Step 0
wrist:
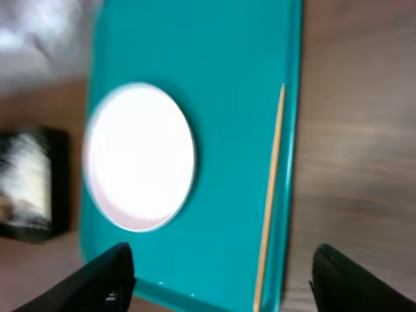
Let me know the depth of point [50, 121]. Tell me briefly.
Around 0.491m.
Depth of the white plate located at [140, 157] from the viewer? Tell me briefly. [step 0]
0.378m from the camera.
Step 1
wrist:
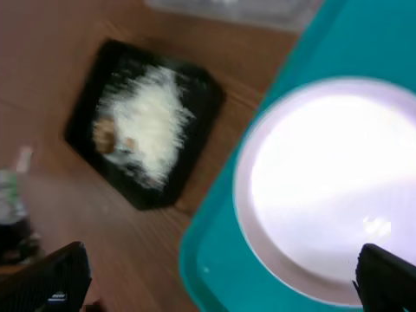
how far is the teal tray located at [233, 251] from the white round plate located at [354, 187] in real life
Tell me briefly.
They're about 0.137m apart.
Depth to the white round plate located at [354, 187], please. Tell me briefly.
The white round plate located at [354, 187] sits about 0.233m away.
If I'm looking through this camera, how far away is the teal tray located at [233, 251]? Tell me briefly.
About 0.295m.
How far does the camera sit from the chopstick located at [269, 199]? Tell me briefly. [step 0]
I'd say 0.290m.
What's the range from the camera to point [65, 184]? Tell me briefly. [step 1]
About 0.531m from the camera.
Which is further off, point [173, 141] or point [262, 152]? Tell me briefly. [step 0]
I think point [173, 141].
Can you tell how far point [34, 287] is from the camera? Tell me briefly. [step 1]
Roughly 0.071m from the viewpoint.
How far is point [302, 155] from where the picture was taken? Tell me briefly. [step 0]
Maybe 0.278m.
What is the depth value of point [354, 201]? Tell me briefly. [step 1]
Maybe 0.231m.
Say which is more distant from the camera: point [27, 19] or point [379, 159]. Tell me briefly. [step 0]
That would be point [27, 19].
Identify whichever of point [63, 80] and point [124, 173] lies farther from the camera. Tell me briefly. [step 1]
Point [63, 80], by depth.
